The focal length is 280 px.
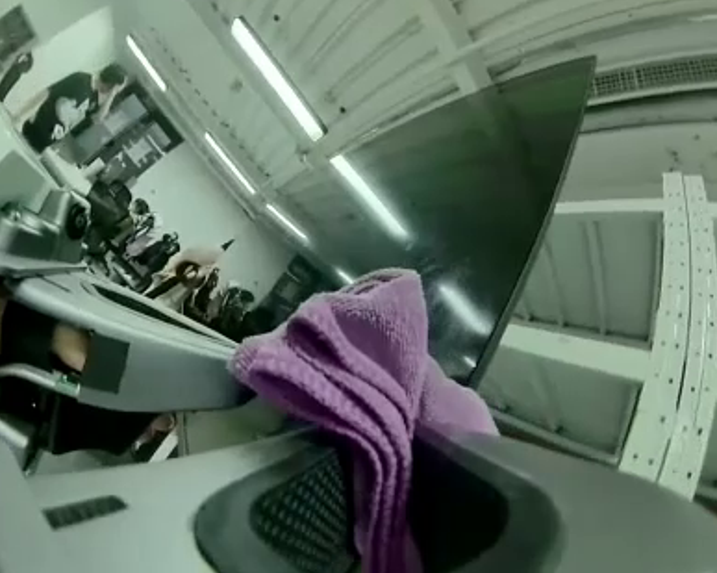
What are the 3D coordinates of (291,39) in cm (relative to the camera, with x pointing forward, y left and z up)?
(190.8, 60.7, 208.1)

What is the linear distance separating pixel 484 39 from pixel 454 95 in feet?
1.800

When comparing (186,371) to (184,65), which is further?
(184,65)

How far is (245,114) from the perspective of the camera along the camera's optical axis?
3.285 metres

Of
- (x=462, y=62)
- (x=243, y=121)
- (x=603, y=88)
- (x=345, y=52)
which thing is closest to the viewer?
(x=603, y=88)

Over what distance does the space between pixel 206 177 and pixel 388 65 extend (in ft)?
15.897

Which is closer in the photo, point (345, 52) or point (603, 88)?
point (603, 88)

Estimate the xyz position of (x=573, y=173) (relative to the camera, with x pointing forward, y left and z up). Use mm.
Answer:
(1073, -1026, 553)

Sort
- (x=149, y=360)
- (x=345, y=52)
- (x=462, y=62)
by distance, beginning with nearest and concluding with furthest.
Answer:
(x=149, y=360)
(x=462, y=62)
(x=345, y=52)

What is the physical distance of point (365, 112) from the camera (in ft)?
6.890

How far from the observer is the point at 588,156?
3.165ft

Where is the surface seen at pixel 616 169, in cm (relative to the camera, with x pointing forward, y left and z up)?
(90.0, -113.7, 53.0)

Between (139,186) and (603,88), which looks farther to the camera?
(139,186)

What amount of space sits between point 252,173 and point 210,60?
189.1cm

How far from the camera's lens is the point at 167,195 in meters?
4.862

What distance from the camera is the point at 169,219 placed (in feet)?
16.259

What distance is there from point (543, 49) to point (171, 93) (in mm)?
5214

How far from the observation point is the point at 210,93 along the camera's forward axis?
3418mm

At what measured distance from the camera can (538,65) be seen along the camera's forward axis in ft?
3.434

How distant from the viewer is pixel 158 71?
123.74 inches

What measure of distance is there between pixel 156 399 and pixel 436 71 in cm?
173.1

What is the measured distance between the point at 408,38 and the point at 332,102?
102.1cm

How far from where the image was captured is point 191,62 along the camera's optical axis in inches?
118.99
